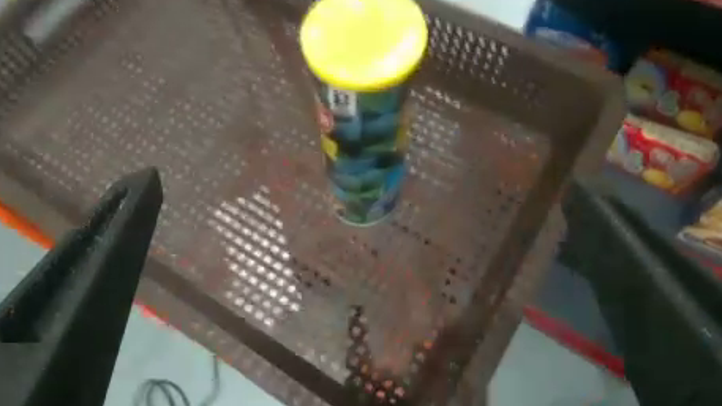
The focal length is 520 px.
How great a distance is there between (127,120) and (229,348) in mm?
283

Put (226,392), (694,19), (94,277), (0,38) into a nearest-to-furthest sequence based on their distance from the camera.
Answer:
(94,277) → (0,38) → (694,19) → (226,392)

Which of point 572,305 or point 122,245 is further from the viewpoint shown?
point 572,305

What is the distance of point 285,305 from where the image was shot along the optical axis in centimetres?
46.3

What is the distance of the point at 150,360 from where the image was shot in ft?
3.667

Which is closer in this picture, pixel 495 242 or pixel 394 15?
pixel 394 15

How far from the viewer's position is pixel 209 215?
0.496 metres

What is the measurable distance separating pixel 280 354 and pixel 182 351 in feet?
2.569

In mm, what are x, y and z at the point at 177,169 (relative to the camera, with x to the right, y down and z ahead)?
(-184, -34, 513)

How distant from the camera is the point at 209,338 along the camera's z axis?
1.295ft

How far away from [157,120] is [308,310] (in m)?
0.256

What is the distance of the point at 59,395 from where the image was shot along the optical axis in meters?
0.075

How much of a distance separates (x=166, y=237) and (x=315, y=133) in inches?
6.98

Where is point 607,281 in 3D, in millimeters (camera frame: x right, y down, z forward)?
(50, 16, 110)

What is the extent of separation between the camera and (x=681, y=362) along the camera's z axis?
0.289 ft

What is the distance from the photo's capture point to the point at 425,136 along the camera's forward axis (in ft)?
1.697

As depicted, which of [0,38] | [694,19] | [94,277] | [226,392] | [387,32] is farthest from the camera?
[226,392]

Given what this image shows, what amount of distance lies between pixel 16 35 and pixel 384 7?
1.265ft

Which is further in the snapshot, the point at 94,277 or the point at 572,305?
the point at 572,305

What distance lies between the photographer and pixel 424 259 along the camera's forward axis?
473mm

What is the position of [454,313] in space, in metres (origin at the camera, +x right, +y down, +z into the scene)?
(0.079, 0.094, 0.451)

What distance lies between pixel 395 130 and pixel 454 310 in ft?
0.581

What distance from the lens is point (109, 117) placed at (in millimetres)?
534
